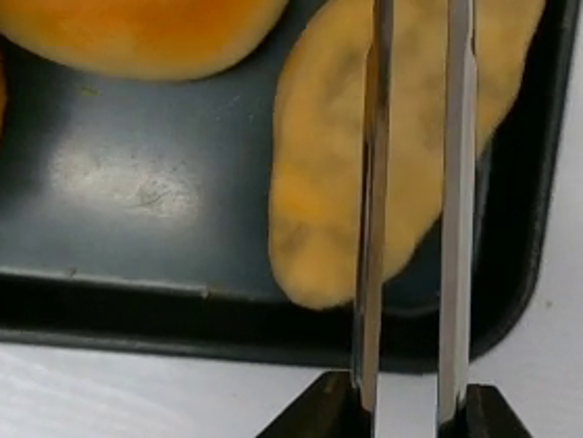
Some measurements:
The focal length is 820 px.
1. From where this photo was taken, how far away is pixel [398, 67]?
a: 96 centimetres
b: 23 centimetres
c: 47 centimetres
b
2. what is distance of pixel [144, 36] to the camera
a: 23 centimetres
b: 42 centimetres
a
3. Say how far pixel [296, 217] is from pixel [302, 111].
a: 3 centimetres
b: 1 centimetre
a
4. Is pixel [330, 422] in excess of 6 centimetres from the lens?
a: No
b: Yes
b
